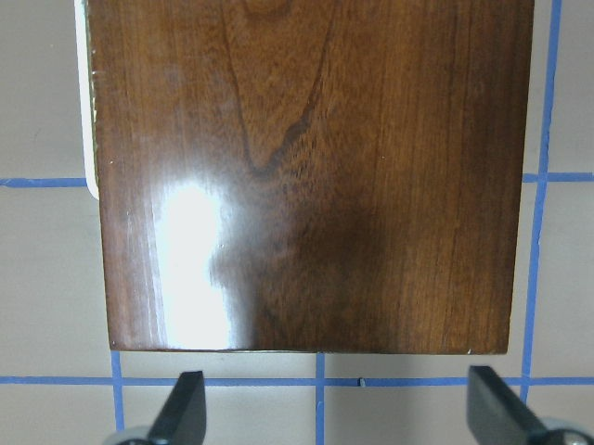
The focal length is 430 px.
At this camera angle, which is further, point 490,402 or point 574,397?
point 574,397

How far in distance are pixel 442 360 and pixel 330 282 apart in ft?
0.98

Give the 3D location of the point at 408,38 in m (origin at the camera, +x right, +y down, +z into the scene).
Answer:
(0.064, -0.109, 0.253)

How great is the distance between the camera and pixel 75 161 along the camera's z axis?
476 mm

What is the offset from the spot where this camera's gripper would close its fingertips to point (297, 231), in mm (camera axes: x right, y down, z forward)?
(-14, -53, 110)

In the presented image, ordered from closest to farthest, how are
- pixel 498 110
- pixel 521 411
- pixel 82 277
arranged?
pixel 521 411 < pixel 498 110 < pixel 82 277

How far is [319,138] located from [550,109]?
0.33 metres

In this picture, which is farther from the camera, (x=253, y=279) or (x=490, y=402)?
(x=253, y=279)

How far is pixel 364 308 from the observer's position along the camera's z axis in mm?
277

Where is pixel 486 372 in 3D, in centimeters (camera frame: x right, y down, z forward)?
(5.9, 4.7, 13.7)

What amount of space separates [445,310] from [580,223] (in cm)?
30.5

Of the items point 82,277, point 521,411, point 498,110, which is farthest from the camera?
point 82,277

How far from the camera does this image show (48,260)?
19.41 inches

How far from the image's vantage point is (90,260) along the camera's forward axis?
1.615 ft

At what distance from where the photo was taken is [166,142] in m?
0.26

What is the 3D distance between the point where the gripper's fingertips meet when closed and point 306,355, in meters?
0.36

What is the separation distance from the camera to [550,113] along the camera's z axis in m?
0.46

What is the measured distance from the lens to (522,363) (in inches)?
19.83

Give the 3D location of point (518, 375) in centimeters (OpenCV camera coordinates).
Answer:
(25.8, 17.9, 50.6)

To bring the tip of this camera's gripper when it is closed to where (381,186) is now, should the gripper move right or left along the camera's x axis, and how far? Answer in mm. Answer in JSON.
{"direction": "right", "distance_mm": 38}

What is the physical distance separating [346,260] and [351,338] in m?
0.05

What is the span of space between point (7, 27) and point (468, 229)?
50.6 centimetres

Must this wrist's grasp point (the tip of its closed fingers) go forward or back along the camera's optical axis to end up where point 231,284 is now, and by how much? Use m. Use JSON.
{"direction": "forward", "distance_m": 0.115}

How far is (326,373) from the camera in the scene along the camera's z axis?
50.8 cm

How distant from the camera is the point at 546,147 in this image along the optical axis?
0.47 meters

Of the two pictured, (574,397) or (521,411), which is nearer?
(521,411)

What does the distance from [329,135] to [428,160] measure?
62 millimetres
